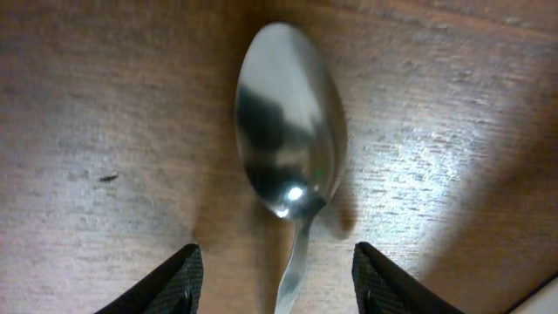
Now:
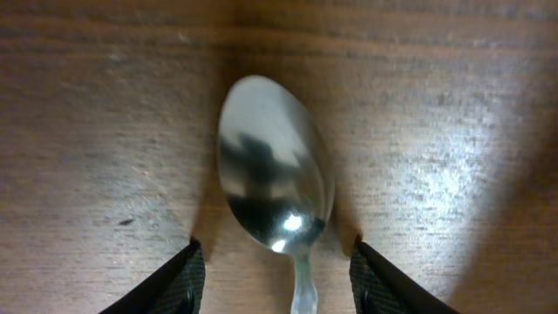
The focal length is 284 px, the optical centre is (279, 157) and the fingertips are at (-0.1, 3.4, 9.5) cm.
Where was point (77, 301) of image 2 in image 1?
[38, 265]
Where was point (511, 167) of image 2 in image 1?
[508, 154]
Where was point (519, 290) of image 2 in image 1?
[484, 274]
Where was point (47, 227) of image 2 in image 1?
[10, 177]
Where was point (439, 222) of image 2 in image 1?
[431, 204]
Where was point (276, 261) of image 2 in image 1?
[267, 233]
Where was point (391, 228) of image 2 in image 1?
[385, 207]
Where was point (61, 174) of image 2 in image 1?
[36, 115]
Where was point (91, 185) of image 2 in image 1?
[72, 132]
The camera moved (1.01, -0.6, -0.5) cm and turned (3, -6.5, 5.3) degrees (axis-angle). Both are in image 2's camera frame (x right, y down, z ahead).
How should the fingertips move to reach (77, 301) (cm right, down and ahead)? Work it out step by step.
Same point in image 1: (38, 265)
Lens distortion: small
Without the rotation = (38, 265) rotated by (-3, 6.5, -5.3) degrees = (95, 292)
Shift in x = 95 - 77 = 18 px
Pixels from centre = 95 - 279 = -184 px
Depth = (focal length * move right - pixels from centre * move ahead) / shift = (284 * 1.01 - (-184) * (-0.5)) / 18 = (286.84 - 92) / 18 = 194.84 / 18 = 10.8 cm
Right of the camera = (x - centre x) * depth / focal length = (77 - 279) * 10.8 / 284 = -7.7 cm
Down from the camera = (y - centre y) * depth / focal length = (301 - 157) * 10.8 / 284 = 5.5 cm
Offset = (right, down, depth) - fingertips = (-7.7, 5.5, 10.8) - (-0.1, 3.4, 9.5) = (-7.6, 2.1, 1.3) cm
Between the fingers? no
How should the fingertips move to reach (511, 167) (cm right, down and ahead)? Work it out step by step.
Same point in image 1: (508, 154)
Lens distortion: small
Without the rotation = (508, 154) rotated by (-3, 6.5, -5.3) degrees = (566, 144)
Shift in x = 566 - 511 = 55 px
Pixels from centre = 566 - 279 = 287 px
Depth = (focal length * move right - pixels from centre * move ahead) / shift = (284 * 1.01 - 287 * (-0.5)) / 55 = (286.84 - (-143.5)) / 55 = 430.34 / 55 = 7.8 cm
Right of the camera = (x - centre x) * depth / focal length = (511 - 279) * 7.8 / 284 = 6.4 cm
Down from the camera = (y - centre y) * depth / focal length = (167 - 157) * 7.8 / 284 = 0.3 cm
Offset = (right, down, depth) - fingertips = (6.4, 0.3, 7.8) - (-0.1, 3.4, 9.5) = (6.5, -3.1, -1.7) cm
Between the fingers? no
